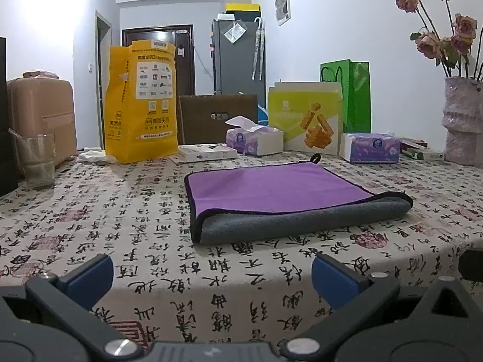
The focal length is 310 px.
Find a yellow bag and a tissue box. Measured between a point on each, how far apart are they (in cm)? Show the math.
Yellow bag: pixel (139, 106), depth ≈ 73.7 cm
Tissue box: pixel (251, 138), depth ≈ 79.7 cm
Offset in the image plane ≈ 28.7 cm
Depth offset = 79.7 - 73.7 = 6.0 cm
Straight-line distance = sqrt(offset in the image plane^2 + depth offset^2) = sqrt(28.7^2 + 6.0^2) = 29.3 cm
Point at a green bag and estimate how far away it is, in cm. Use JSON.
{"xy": [352, 75], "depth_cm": 80.2}
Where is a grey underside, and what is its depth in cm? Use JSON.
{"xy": [223, 227], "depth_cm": 33.2}
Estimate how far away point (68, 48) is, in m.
2.638
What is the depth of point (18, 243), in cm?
32.6
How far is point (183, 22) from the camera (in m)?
4.659
